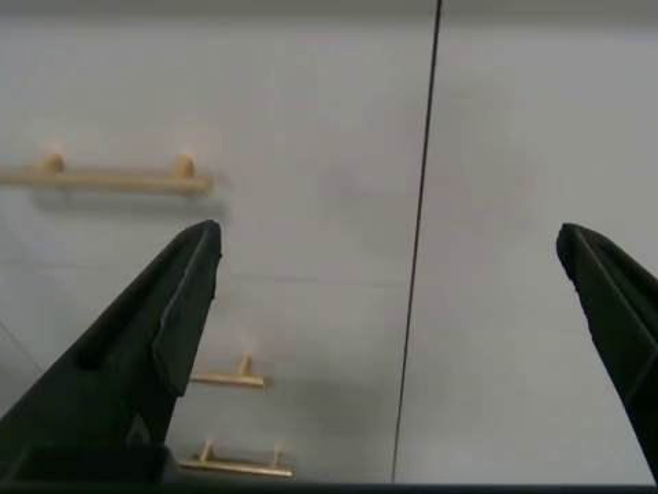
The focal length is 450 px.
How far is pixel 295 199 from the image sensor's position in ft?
0.880

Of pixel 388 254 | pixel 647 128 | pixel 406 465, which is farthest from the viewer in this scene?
pixel 406 465

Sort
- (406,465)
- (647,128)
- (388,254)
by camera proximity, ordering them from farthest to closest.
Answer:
(406,465), (388,254), (647,128)

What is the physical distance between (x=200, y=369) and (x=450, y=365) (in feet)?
0.747

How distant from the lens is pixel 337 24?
0.639 ft

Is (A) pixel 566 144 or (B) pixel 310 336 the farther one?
(B) pixel 310 336

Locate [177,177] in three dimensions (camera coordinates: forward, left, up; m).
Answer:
(0.258, 0.085, 0.039)

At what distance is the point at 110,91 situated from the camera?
232mm

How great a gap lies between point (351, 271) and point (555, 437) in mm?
336

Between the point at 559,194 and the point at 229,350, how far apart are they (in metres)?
0.290

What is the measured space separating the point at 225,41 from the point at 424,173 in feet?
0.389

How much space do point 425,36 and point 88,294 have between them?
0.311 meters

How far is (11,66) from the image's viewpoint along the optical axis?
0.754ft

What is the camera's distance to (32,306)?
0.381 metres

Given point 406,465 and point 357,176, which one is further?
point 406,465

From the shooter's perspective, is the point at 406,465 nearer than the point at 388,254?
No

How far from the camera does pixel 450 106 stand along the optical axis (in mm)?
214

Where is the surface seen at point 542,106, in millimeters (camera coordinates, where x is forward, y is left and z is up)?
(208, -102, 68)

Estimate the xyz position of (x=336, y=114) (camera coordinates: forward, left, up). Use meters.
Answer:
(0.226, -0.004, 0.067)

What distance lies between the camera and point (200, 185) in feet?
0.843

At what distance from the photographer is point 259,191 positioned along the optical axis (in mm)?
266

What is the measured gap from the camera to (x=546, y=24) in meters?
0.182

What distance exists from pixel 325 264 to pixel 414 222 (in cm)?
6.9
